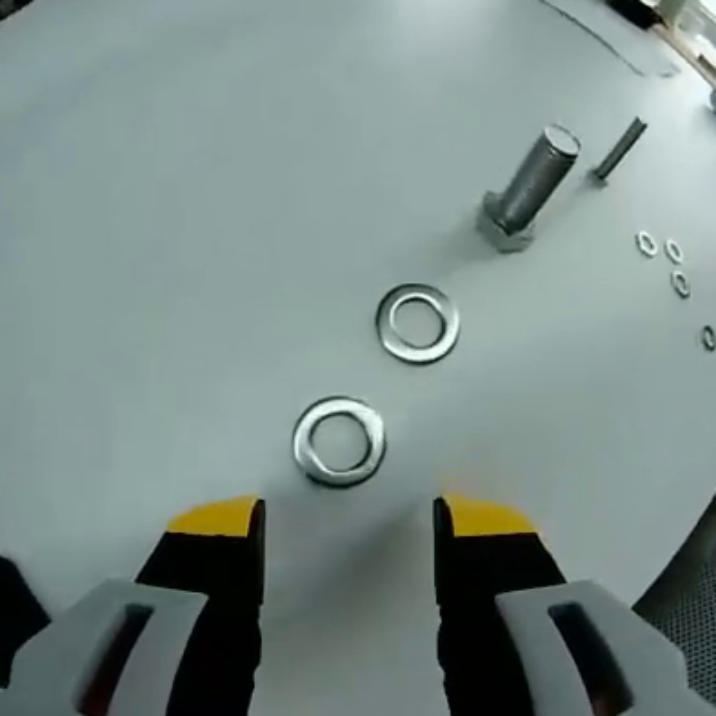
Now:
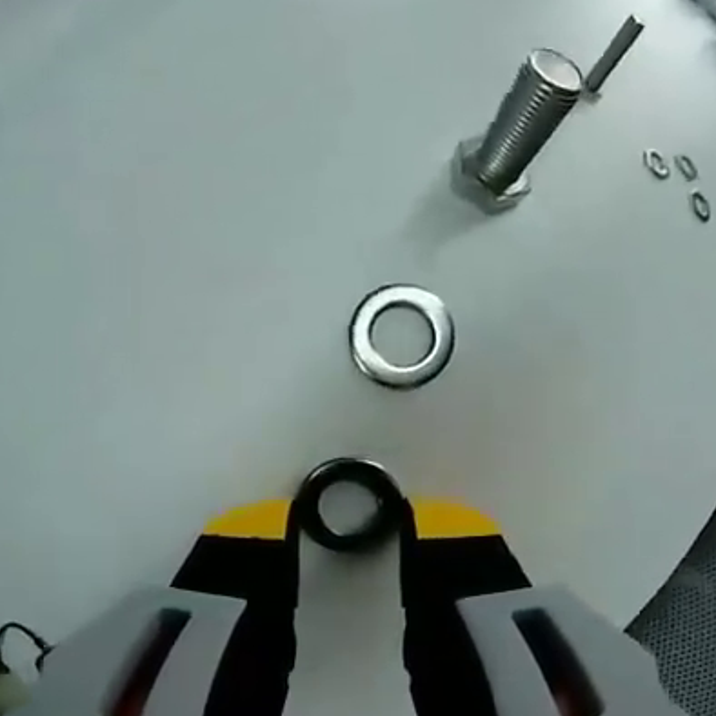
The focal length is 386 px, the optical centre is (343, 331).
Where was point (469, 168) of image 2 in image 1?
[490, 211]
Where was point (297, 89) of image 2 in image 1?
[369, 130]
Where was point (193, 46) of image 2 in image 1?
[291, 75]
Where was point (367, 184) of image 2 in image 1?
[411, 210]
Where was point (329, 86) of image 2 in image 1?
[395, 134]
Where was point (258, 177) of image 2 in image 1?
[328, 185]
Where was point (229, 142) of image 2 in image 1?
[310, 155]
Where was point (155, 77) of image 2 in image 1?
[256, 90]
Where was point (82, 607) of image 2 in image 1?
[48, 519]
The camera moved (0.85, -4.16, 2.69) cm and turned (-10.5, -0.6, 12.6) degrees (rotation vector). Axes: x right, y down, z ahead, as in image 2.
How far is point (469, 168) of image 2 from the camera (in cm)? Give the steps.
Match in image 1: (490, 211)
Lens distortion: too large to triangulate
Estimated depth ≈ 13.3 cm
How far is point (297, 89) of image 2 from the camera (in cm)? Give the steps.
Match in image 1: (369, 130)
Lens distortion: too large to triangulate
Estimated depth ≈ 15.1 cm
